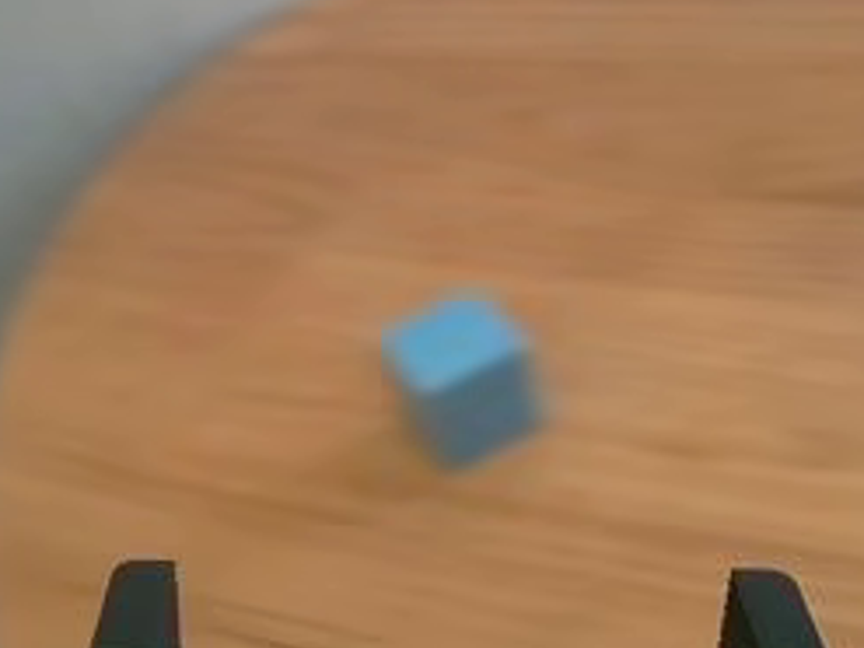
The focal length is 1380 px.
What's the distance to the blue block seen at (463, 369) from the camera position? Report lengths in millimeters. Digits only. 351
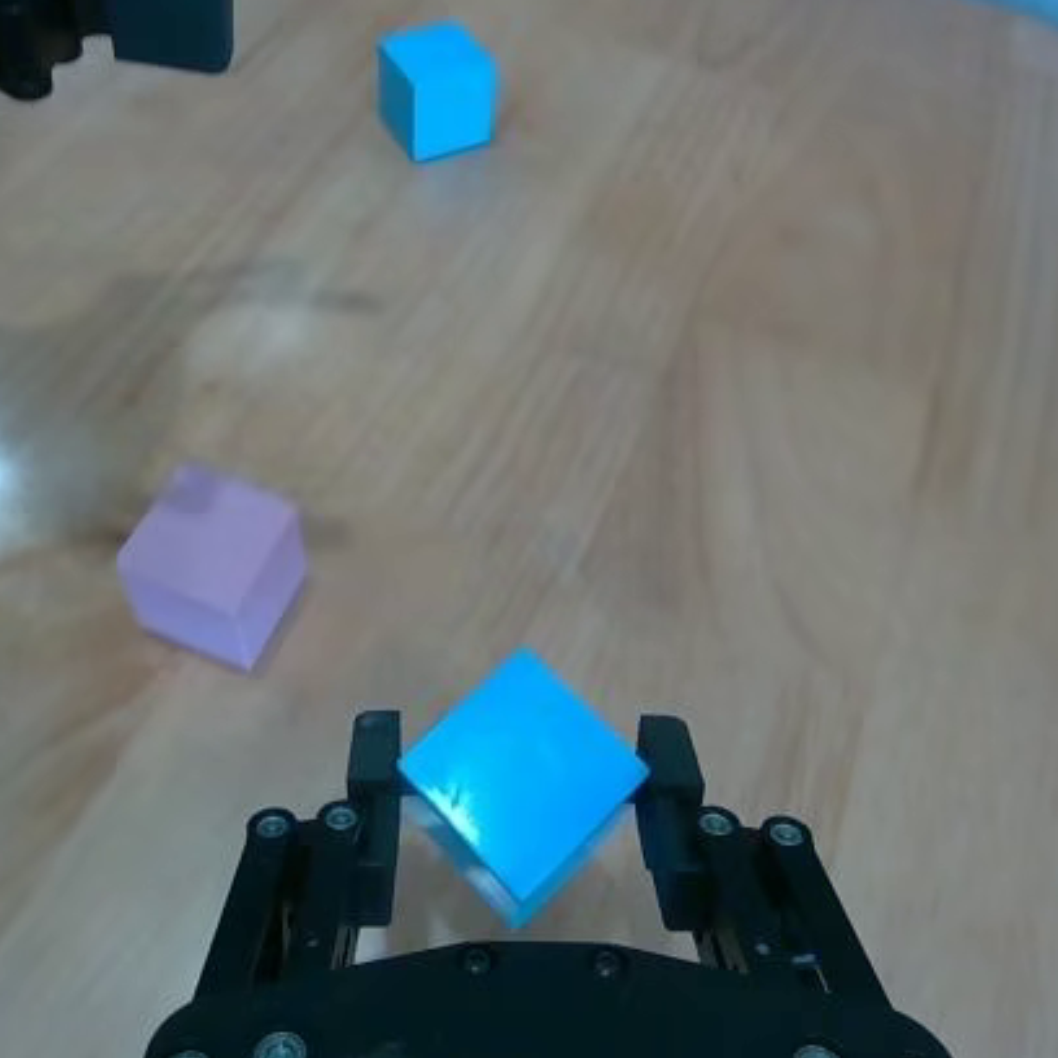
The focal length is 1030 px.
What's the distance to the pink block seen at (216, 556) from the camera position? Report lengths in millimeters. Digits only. 224
